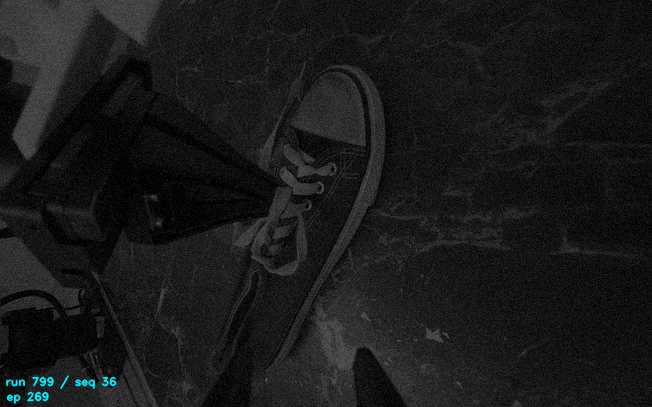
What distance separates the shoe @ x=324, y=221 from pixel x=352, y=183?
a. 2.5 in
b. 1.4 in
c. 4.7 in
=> b.
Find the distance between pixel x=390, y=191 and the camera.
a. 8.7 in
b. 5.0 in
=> a.
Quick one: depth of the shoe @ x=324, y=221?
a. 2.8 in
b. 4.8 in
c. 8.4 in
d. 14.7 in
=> c.
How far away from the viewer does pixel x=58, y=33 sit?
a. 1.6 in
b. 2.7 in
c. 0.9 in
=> b.
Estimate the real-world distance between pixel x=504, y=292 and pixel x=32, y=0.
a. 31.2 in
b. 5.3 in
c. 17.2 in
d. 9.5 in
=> d.
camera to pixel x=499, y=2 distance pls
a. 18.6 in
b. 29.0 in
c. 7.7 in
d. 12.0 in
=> c.
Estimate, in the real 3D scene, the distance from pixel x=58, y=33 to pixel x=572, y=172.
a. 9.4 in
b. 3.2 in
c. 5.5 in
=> a.
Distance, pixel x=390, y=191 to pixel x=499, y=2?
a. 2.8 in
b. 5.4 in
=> b.
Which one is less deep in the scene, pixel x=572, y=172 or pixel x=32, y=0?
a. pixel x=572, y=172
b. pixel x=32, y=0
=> b.
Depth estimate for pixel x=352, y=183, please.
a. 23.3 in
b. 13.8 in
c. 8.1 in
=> c.
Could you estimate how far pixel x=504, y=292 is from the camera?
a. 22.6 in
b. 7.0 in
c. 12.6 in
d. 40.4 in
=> b.
